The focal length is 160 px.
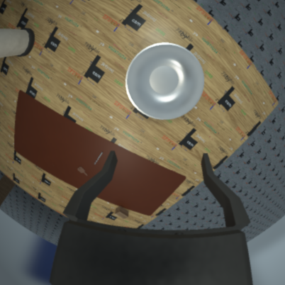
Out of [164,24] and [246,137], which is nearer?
[164,24]

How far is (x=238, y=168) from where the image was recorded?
1664 millimetres

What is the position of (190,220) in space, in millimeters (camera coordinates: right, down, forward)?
(725, 1281, 2221)

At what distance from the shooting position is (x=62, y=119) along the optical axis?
439 mm

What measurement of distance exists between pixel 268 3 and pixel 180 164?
5.878ft

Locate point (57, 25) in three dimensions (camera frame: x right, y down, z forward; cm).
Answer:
(-25.2, -30.8, 30.3)

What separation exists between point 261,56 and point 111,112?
1.524 metres

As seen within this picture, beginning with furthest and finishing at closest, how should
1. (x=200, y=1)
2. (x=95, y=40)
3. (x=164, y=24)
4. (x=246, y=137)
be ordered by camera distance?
1. (x=200, y=1)
2. (x=246, y=137)
3. (x=95, y=40)
4. (x=164, y=24)

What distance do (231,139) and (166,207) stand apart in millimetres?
384

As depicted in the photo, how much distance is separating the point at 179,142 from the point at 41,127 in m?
0.460

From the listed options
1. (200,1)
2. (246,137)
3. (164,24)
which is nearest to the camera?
(164,24)

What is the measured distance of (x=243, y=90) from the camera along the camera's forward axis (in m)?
0.364

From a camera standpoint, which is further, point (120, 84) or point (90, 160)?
point (90, 160)

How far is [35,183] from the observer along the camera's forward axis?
0.601 meters

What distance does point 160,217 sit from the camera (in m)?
2.162

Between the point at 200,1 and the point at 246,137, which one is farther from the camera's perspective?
the point at 200,1

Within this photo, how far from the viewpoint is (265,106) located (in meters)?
0.379

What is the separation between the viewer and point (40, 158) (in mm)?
522

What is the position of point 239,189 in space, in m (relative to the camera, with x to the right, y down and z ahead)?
(1.357, 0.706, 1.860)

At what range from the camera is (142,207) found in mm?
620

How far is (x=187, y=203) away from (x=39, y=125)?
202.5cm

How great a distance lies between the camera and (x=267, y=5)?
0.714 m

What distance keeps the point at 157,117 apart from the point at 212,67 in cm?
19.8
